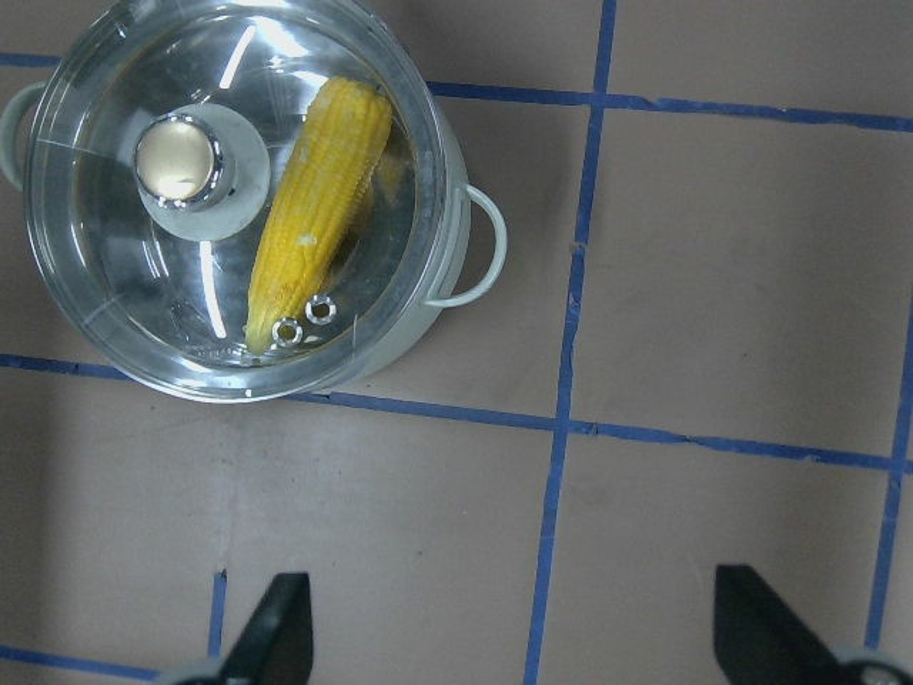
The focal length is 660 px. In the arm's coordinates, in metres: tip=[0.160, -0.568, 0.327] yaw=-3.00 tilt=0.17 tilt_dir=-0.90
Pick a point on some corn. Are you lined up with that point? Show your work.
Corn: at (340, 143)
Going straight down, the gripper lands at: (517, 435)
Offset right in the image: about -0.099 m
Offset up in the image: about 0.187 m
Image right, in the arm's axes = (cos(yaw), sin(yaw)) = (cos(-3.00), sin(-3.00)) = (-0.990, -0.141)
Image up, in the arm's axes = (-sin(yaw), cos(yaw)) = (0.141, -0.990)
Move = offset right * image right + offset up * image up = -0.099 * (-0.990, -0.141) + 0.187 * (0.141, -0.990) = (0.124, -0.171) m
Goal = tip + move = (0.160, -0.568) + (0.124, -0.171) = (0.284, -0.739) m
Distance to move = sqrt(0.124^2 + (-0.171)^2) = 0.211 m
Lined up (within 0.02 m)? 0.211 >= 0.02, so no
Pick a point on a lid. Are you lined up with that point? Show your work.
Lid: at (134, 163)
Going straight down, the gripper lands at: (517, 435)
Offset right in the image: about -0.170 m
Offset up in the image: about 0.151 m
Image right, in the arm's axes = (cos(yaw), sin(yaw)) = (cos(-3.00), sin(-3.00)) = (-0.990, -0.141)
Image up, in the arm's axes = (-sin(yaw), cos(yaw)) = (0.141, -0.990)
Move = offset right * image right + offset up * image up = -0.170 * (-0.990, -0.141) + 0.151 * (0.141, -0.990) = (0.190, -0.126) m
Goal = tip + move = (0.160, -0.568) + (0.190, -0.126) = (0.350, -0.694) m
Distance to move = sqrt(0.190^2 + (-0.126)^2) = 0.228 m
Lined up (within 0.02 m)? 0.228 >= 0.02, so no
